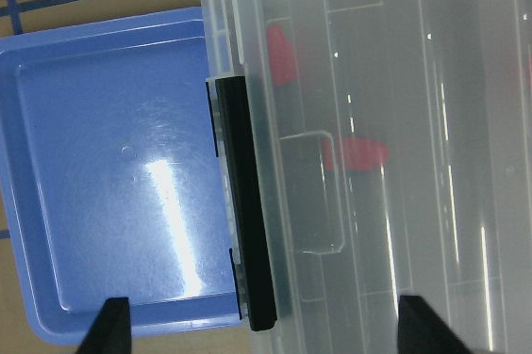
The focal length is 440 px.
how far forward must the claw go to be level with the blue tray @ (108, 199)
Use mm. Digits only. 319
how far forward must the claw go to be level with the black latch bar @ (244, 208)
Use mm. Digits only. 141
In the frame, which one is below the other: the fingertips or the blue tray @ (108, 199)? the fingertips
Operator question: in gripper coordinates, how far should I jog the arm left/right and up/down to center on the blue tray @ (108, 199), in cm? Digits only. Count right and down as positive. -15.0, 3.7
